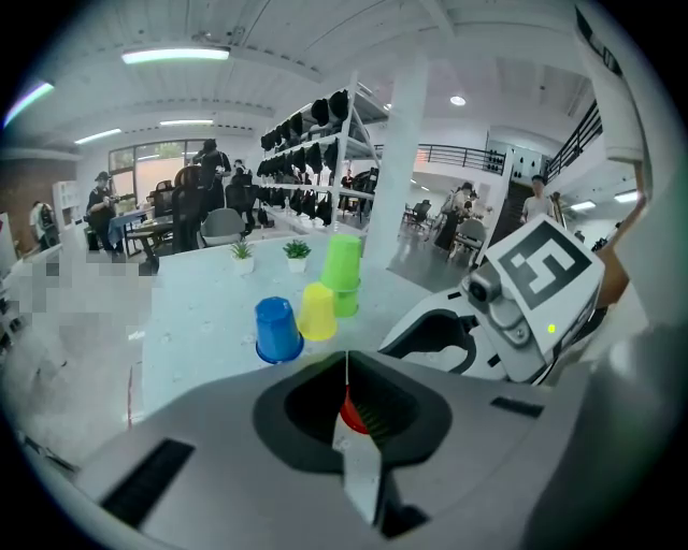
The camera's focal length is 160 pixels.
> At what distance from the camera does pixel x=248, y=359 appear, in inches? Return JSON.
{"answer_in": 7.8}
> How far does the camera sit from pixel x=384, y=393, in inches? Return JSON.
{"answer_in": 2.7}
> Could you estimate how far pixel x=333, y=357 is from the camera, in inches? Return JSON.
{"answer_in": 3.8}
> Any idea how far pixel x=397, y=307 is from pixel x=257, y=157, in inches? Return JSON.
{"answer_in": 227.6}
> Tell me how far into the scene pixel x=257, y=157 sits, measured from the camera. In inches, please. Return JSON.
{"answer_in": 155.2}
